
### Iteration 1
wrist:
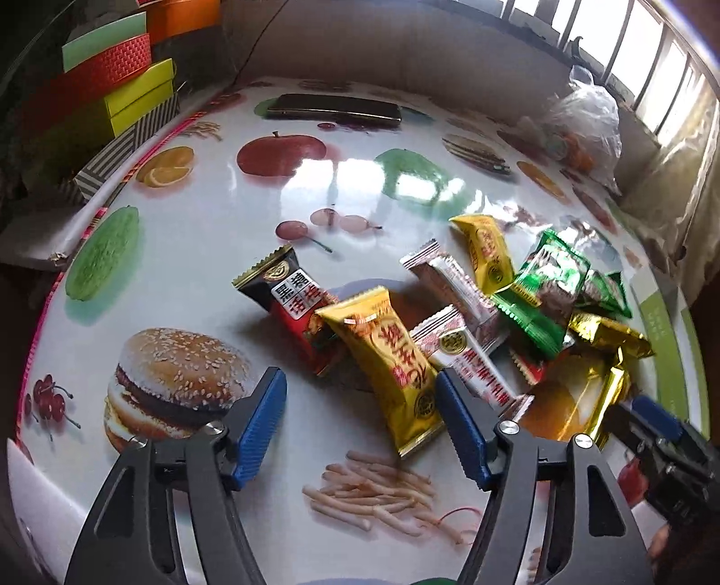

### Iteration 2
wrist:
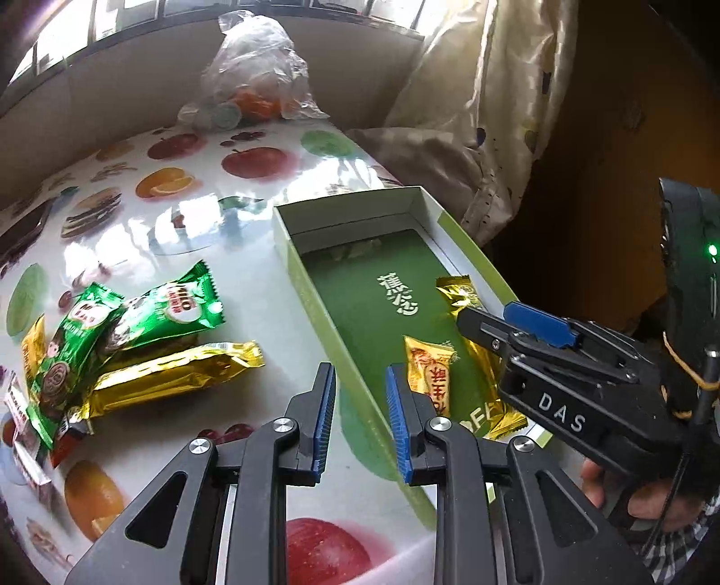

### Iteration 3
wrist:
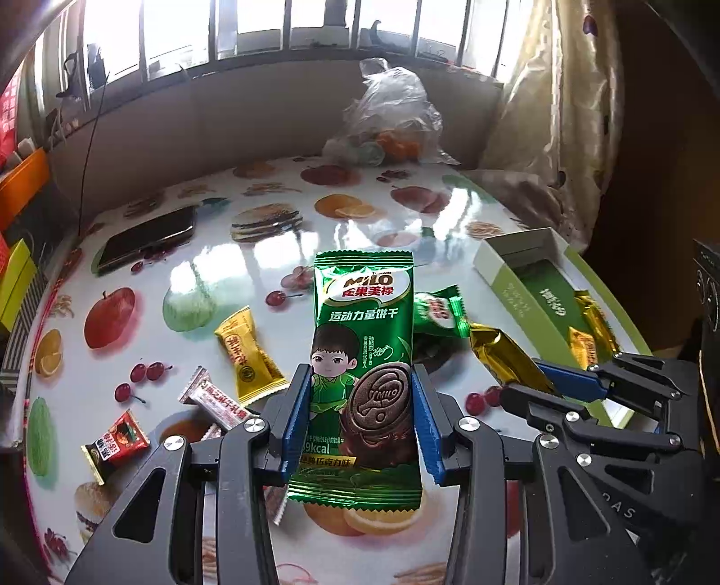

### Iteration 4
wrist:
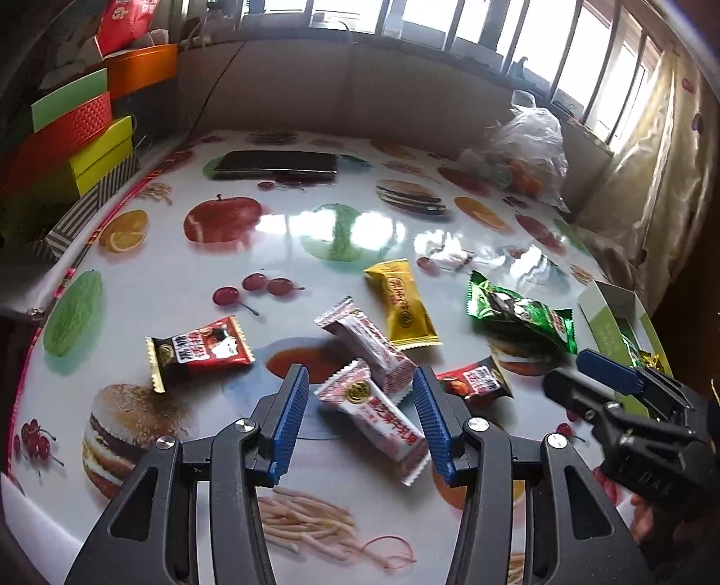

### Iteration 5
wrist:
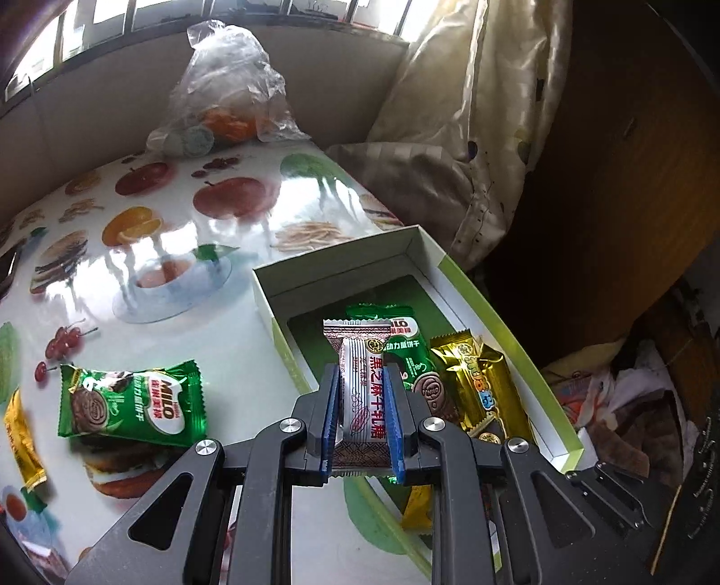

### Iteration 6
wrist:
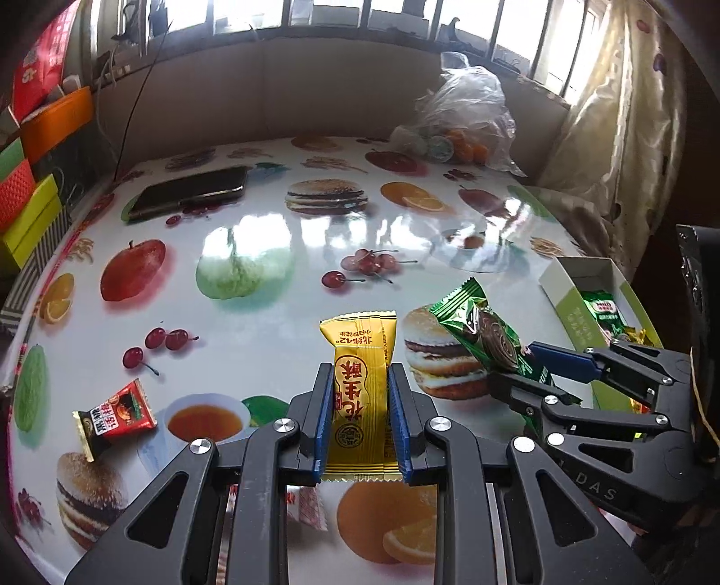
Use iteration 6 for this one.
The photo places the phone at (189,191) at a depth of 273 mm.
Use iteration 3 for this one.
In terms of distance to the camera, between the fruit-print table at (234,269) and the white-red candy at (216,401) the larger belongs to the fruit-print table.
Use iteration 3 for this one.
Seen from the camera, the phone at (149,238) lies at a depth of 282 mm.
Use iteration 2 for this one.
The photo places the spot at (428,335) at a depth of 200 mm.
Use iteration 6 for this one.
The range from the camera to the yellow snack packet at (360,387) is 110 mm.
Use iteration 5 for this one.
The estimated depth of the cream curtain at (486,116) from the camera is 396 mm.
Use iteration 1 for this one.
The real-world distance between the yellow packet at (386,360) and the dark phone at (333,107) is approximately 304 mm.
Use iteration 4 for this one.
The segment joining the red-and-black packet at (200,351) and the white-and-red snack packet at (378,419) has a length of 108 mm.
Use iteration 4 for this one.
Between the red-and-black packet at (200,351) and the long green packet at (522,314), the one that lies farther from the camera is the long green packet.
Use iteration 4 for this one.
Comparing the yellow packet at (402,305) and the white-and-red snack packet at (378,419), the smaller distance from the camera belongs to the white-and-red snack packet.
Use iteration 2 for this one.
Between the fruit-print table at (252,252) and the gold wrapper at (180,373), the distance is 116 mm.
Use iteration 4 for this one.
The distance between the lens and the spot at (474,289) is 228 mm.
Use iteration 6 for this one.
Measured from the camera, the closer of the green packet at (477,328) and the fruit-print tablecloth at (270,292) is the green packet.
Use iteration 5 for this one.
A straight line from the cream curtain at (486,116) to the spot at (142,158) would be 593 mm long.
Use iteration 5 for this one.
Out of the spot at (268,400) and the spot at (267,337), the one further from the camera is the spot at (267,337).
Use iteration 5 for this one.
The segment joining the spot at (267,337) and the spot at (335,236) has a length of 120 mm.
